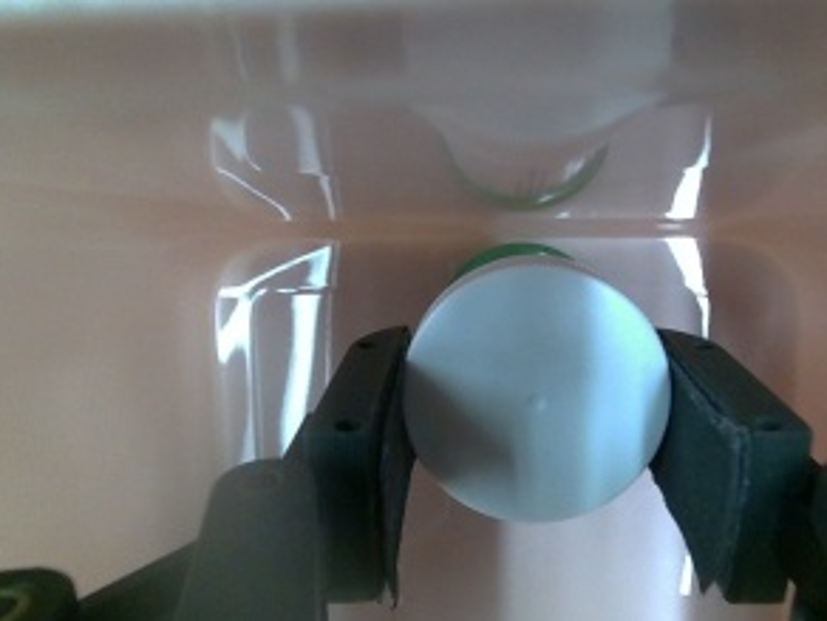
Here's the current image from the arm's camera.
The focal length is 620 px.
To fit around the white-capped round container, the fingers should spread 4 cm.
